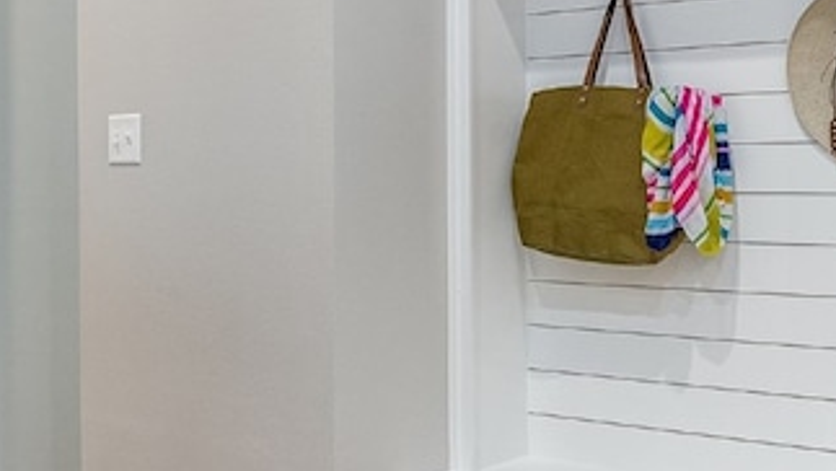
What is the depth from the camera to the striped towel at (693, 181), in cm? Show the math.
Edge pixels: (695, 87), (702, 256)
Real size parallel to the image plane ~ 33.4 cm
Apparent size = sqrt((702 - 695)**2 + (256 - 87)**2) = 169 px
Focal length ~ 1350 px
Depth = focal length * real size / apparent size = 1350 * 33.4 / 169 = 266.8 cm
